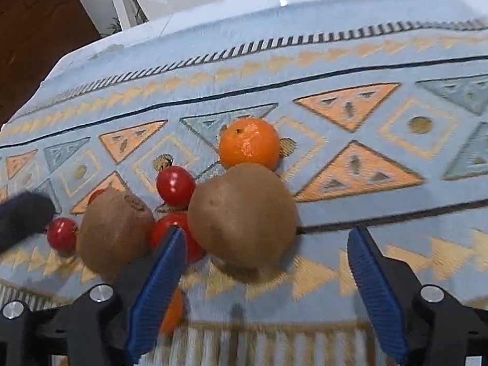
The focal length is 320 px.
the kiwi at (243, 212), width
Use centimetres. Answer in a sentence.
The width of the kiwi at (243, 212) is 5.9 cm.

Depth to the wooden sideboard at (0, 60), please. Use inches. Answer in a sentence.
From the lens, the wooden sideboard at (0, 60) is about 38.6 in away.

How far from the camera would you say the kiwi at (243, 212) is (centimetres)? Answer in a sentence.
Measured from the camera, the kiwi at (243, 212) is 15.6 cm away.

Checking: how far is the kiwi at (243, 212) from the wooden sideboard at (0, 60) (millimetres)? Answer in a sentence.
The wooden sideboard at (0, 60) lies at a distance from the kiwi at (243, 212) of about 1453 mm.

